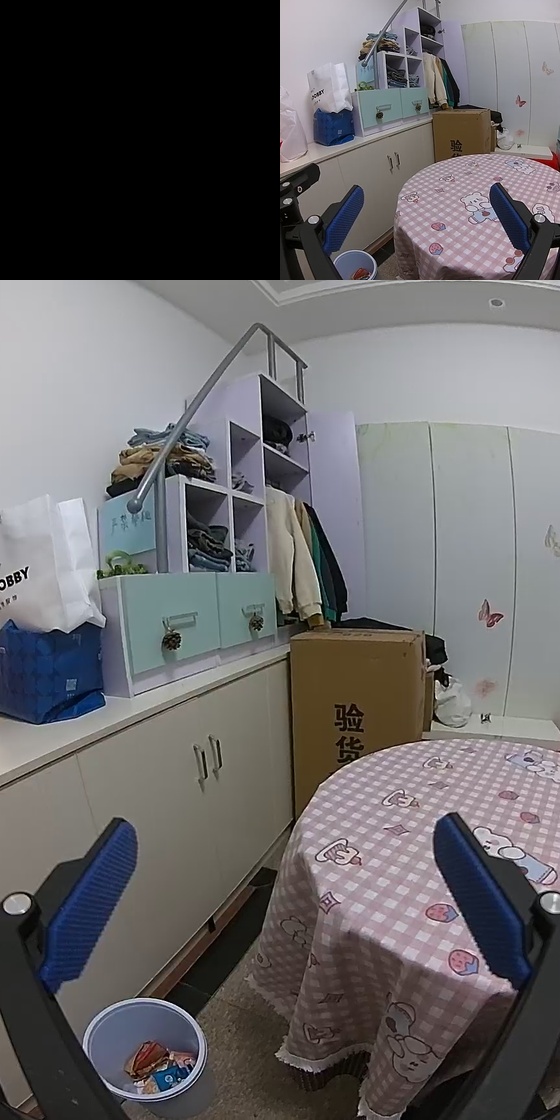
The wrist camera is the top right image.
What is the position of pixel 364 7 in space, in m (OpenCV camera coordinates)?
(-0.572, -1.330, 1.162)

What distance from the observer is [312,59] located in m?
0.92

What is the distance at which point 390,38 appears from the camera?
45.81 inches

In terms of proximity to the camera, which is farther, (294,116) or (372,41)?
(372,41)

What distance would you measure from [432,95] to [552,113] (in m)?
1.34

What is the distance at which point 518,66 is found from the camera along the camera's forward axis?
140.9 cm

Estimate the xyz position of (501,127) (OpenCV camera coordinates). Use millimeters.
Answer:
(877, -132, 1597)

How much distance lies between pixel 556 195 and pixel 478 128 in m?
0.91

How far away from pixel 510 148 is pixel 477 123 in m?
0.66

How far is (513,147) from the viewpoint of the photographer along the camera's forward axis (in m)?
1.56

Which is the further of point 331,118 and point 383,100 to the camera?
point 383,100

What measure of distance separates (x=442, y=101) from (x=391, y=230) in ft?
3.99

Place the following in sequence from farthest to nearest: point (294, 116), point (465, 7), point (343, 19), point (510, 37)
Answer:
point (465, 7)
point (510, 37)
point (343, 19)
point (294, 116)

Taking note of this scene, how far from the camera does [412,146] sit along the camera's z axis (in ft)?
4.07

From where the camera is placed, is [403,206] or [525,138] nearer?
[403,206]

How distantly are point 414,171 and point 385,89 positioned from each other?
0.67 meters

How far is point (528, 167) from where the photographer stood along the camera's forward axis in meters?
0.52

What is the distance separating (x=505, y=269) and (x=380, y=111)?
3.559 feet

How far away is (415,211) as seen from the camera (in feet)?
1.28

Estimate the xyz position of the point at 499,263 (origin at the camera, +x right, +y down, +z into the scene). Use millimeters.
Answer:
(137, 219, 198)

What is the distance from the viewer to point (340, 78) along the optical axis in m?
0.87

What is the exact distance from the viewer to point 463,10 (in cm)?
152.3

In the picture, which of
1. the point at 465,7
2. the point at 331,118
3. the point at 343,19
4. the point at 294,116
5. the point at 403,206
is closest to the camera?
the point at 403,206
